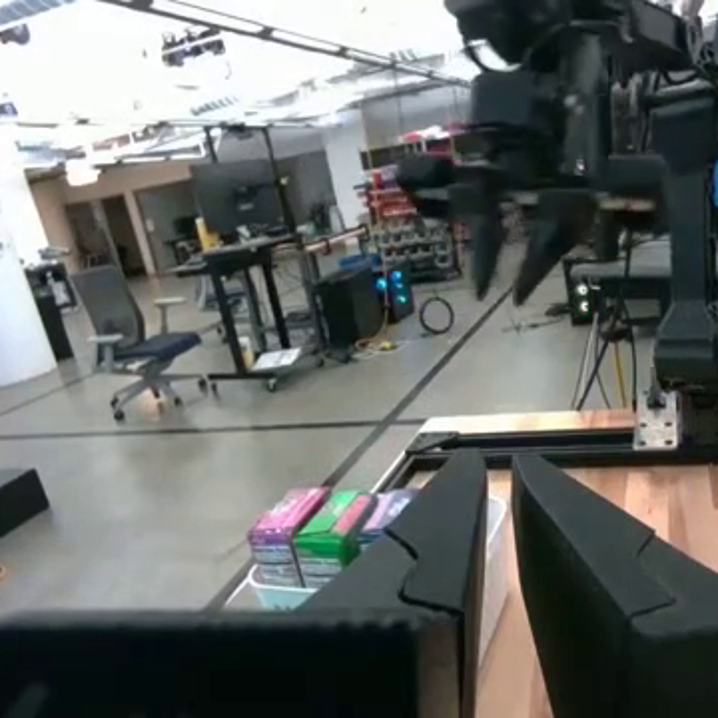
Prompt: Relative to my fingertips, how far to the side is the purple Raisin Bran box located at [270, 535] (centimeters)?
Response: left: 13.8 cm

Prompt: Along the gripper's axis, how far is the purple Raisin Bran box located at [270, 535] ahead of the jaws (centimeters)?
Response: ~31.6 cm

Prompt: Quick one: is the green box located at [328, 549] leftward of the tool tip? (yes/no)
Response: yes

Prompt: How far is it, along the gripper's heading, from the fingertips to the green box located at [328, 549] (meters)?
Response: ~0.306 m

